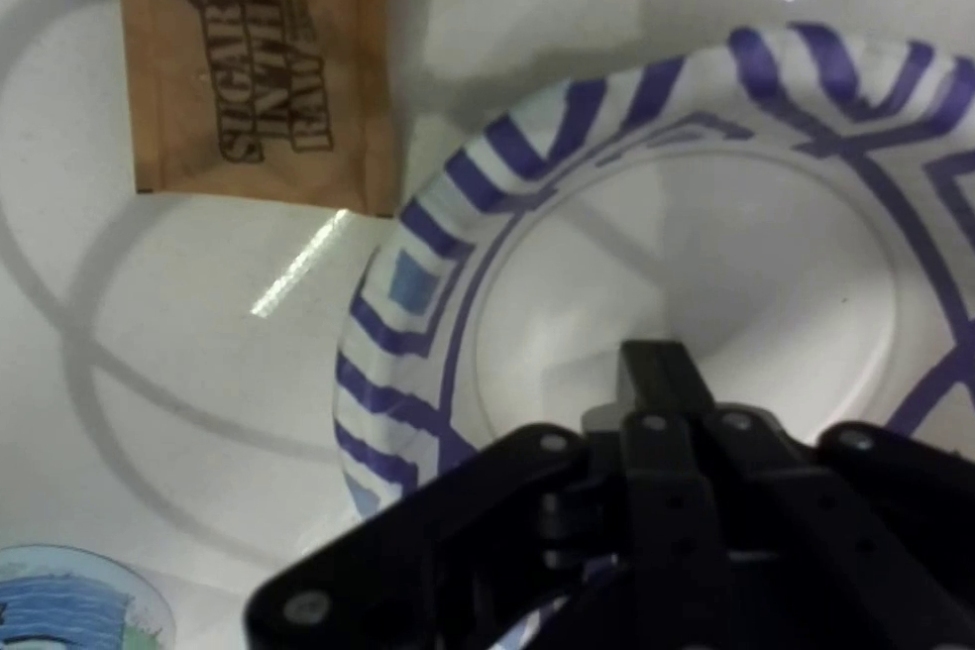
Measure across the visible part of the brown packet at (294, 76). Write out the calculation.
Physical size ≈ 4.5 cm
Edges: (128, 76), (385, 76)
Size in pixels = 385 − 128 = 257 px
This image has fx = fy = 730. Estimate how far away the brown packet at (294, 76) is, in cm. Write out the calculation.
Distance = focal length × physical size ÷ size in pixels = 730 × 4.5 ÷ 257 = 12.8 cm
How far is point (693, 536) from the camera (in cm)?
9.0
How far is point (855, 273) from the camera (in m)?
0.172
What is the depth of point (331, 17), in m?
0.130
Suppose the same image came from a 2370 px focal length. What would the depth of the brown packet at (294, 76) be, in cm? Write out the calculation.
Distance = focal length × physical size ÷ size in pixels = 2370 × 4.5 ÷ 257 = 41.5 cm
